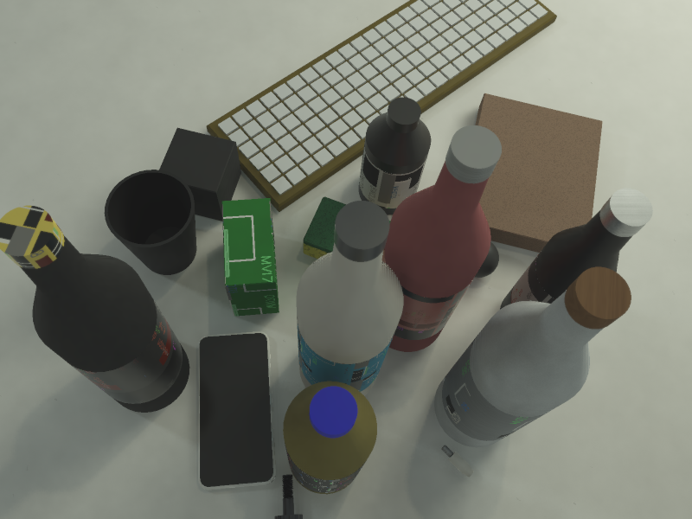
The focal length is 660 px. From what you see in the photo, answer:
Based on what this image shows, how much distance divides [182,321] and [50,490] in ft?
0.61

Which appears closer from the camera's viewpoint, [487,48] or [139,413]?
[139,413]

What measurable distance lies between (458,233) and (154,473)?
352mm

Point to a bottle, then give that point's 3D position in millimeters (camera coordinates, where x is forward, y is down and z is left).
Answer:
(441, 239), at (450, -14, -65)

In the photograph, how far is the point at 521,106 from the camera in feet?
2.43

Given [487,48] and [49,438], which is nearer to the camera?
[49,438]

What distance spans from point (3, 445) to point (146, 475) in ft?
0.43

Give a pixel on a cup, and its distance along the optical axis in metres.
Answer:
[154, 220], 0.666 metres

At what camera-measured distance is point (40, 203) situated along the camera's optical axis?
68.9 cm

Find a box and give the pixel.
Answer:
[250,257]

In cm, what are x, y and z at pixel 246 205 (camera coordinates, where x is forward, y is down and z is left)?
(61.0, -5.0, 9.1)

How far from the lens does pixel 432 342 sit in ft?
2.12

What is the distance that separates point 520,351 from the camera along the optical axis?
42.2cm

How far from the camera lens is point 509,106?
739 millimetres

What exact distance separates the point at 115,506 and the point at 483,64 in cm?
61.0

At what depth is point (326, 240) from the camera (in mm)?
655

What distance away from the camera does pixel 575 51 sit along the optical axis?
81.2 cm

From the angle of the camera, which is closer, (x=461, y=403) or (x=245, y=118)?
(x=461, y=403)

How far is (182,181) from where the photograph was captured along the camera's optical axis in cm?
60.5

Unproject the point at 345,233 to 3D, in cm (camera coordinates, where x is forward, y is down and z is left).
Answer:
(35.9, -1.4, 0.0)
